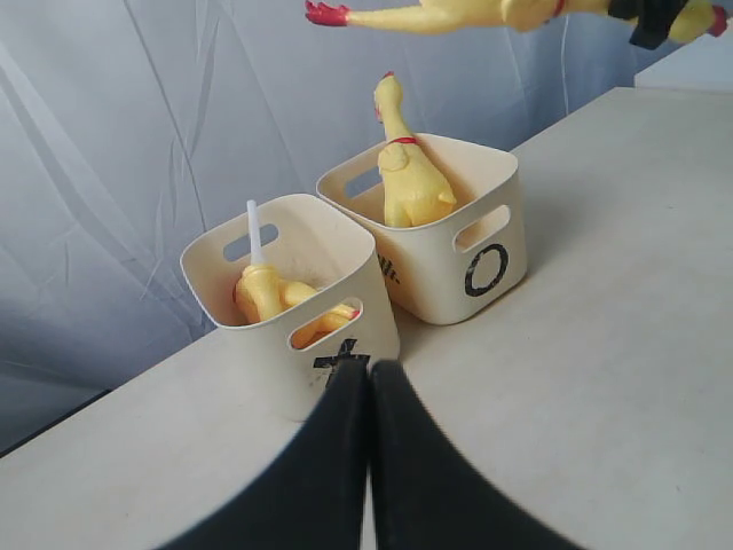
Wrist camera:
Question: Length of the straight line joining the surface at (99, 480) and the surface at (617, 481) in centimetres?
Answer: approx. 51.5 centimetres

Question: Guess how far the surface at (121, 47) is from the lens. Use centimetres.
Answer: approx. 73.8 centimetres

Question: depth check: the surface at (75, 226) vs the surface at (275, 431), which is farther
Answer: the surface at (75, 226)

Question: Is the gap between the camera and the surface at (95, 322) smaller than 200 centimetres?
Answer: yes

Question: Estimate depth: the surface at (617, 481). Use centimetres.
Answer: approx. 44.3 centimetres

